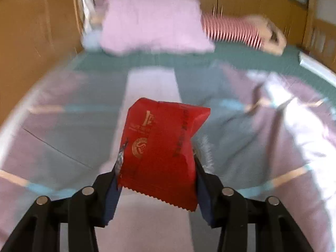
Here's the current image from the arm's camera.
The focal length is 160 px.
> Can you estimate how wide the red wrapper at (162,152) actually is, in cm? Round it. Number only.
5
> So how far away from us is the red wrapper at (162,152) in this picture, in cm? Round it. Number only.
10
